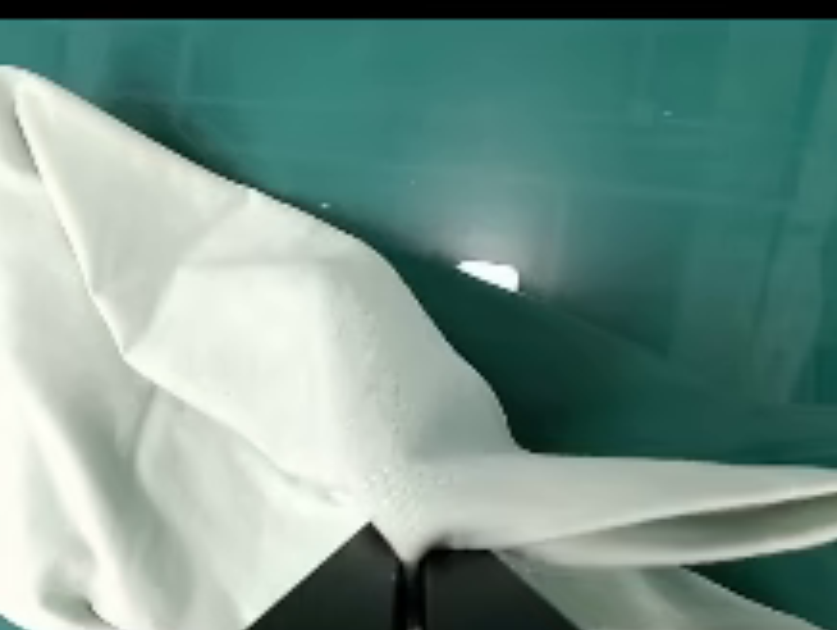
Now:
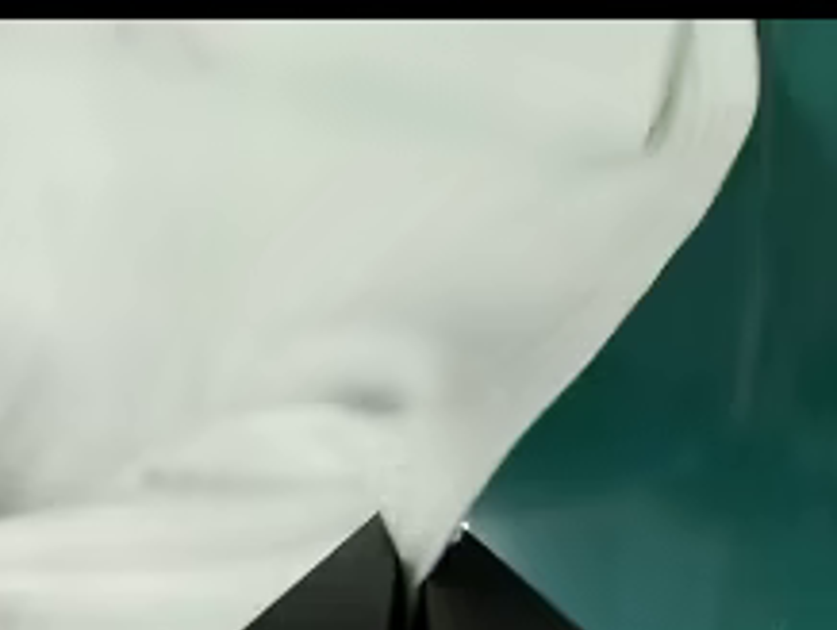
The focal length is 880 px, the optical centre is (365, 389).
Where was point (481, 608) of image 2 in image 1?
on the gripper
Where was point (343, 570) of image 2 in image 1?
on the gripper
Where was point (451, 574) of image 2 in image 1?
on the gripper
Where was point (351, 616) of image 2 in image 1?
on the gripper
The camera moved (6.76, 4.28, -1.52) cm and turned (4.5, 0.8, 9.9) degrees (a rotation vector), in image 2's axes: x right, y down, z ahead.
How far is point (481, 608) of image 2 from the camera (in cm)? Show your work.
Same point in image 1: it moves with the camera, so can't triangulate
Depth: about 11.8 cm
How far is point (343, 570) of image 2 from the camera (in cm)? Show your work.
Same point in image 1: it moves with the camera, so can't triangulate
Depth: about 13.3 cm
